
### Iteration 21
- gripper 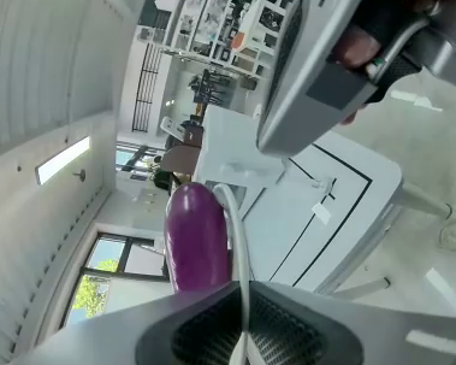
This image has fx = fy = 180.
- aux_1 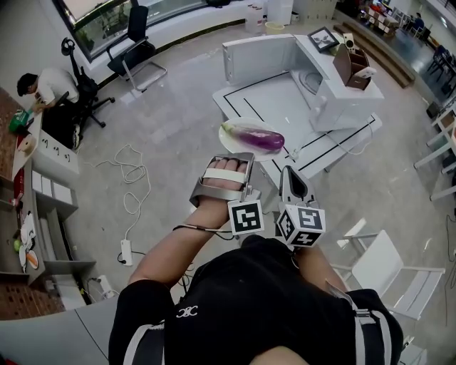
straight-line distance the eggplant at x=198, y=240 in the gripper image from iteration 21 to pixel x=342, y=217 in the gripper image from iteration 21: 32.0 centimeters
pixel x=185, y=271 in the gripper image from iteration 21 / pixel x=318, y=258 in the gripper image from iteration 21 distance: 34.3 centimeters

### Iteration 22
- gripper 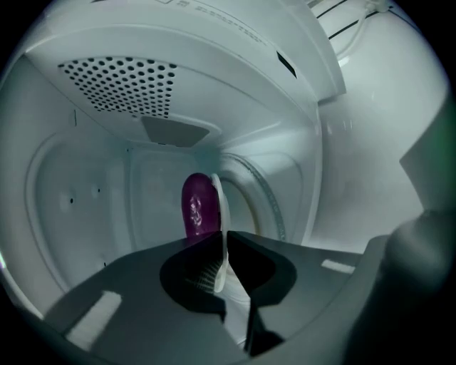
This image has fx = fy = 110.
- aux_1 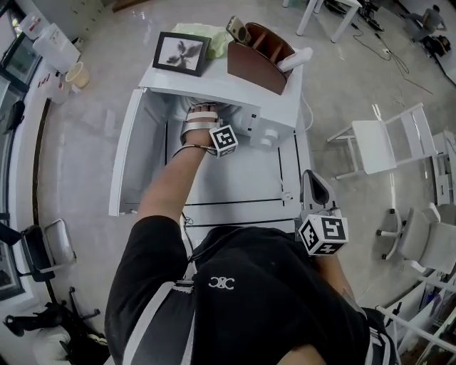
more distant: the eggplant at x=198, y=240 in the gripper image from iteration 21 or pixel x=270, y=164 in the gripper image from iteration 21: Pixel x=270, y=164 in the gripper image from iteration 21
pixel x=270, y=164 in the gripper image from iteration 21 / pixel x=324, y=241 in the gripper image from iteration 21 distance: 26.7 centimeters
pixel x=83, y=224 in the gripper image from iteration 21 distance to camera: 261.7 centimeters
